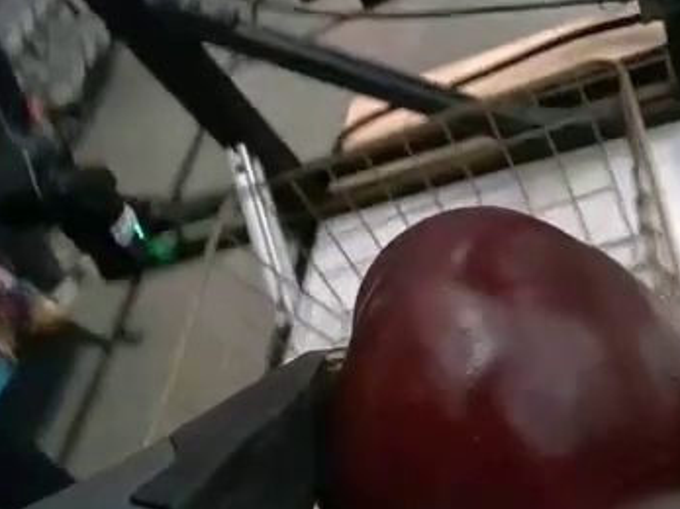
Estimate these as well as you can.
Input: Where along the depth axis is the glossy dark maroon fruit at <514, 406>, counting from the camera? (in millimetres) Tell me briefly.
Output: It's 81 mm away.
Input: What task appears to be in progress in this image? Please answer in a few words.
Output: Gripping a rounded object
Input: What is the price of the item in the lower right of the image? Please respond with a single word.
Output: Unknown
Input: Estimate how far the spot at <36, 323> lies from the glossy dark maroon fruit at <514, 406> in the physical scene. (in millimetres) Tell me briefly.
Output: It's about 2422 mm.
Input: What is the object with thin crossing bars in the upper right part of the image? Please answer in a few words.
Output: A wire basket
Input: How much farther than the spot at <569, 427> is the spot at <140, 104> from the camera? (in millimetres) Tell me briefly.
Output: Estimated 3531 mm.
